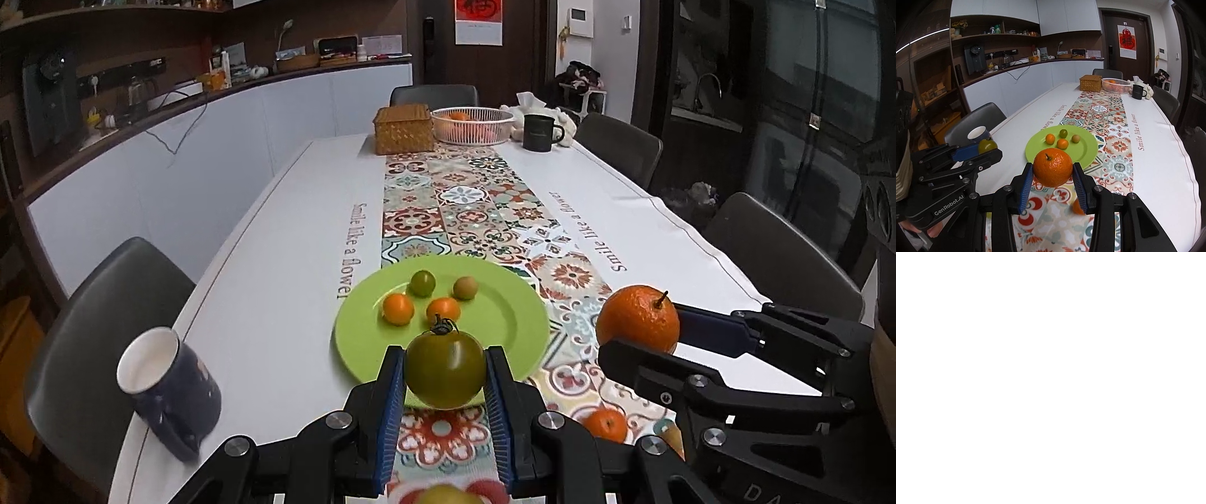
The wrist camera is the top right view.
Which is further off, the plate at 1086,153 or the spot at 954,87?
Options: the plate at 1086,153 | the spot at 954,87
the spot at 954,87
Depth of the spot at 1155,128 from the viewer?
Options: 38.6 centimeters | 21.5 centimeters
38.6 centimeters
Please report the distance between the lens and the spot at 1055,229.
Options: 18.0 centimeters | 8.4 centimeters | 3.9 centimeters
18.0 centimeters
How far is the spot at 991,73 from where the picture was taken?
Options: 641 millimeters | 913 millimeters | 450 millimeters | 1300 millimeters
913 millimeters
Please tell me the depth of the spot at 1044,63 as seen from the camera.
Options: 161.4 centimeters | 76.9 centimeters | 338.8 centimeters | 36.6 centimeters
161.4 centimeters
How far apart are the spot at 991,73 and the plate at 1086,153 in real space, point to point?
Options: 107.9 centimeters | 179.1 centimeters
107.9 centimeters
